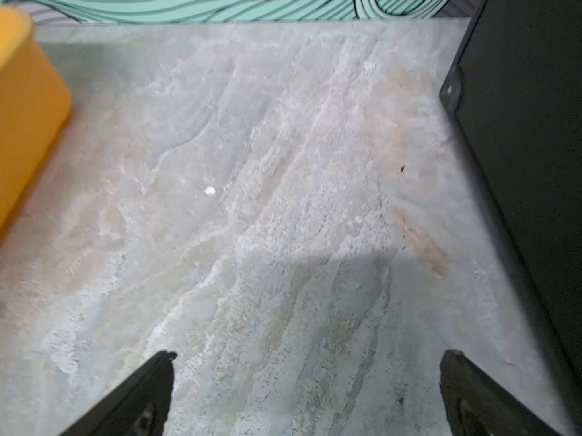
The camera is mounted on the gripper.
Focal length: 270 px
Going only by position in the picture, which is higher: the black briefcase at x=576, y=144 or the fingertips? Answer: the black briefcase at x=576, y=144
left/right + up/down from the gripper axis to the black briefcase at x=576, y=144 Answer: right 0.139 m, up 0.057 m
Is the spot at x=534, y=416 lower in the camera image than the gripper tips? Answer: yes
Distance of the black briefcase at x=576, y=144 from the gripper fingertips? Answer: ~0.168 m
